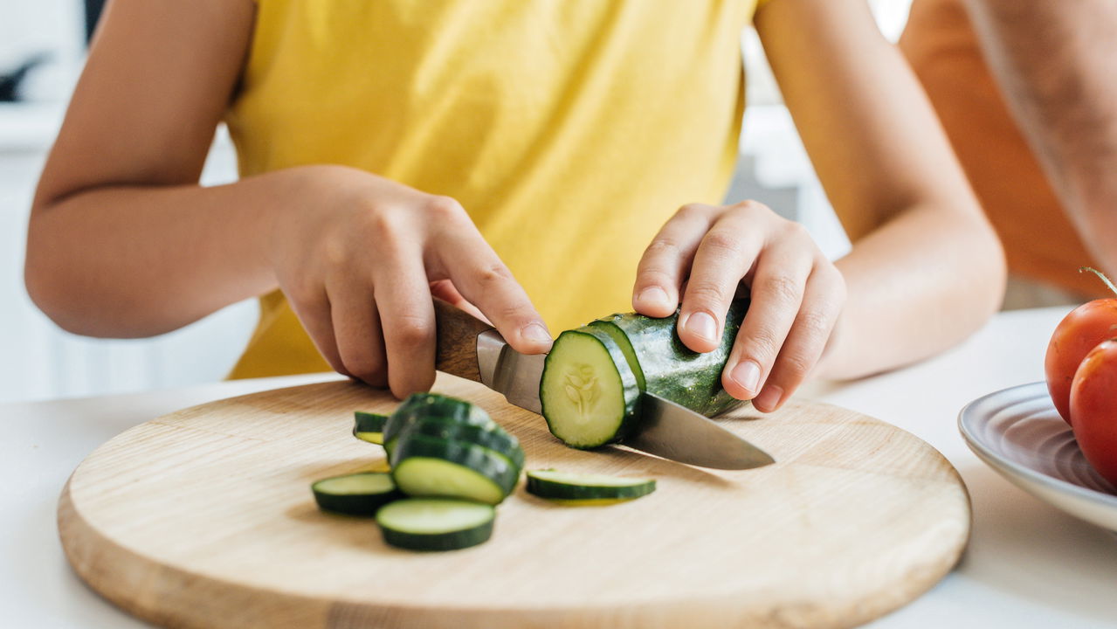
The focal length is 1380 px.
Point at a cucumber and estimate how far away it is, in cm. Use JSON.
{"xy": [676, 359], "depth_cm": 62.7}
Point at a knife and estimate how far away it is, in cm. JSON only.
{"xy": [525, 376], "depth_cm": 65.3}
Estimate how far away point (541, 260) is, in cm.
91.4
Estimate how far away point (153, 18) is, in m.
0.79
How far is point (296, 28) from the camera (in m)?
0.83
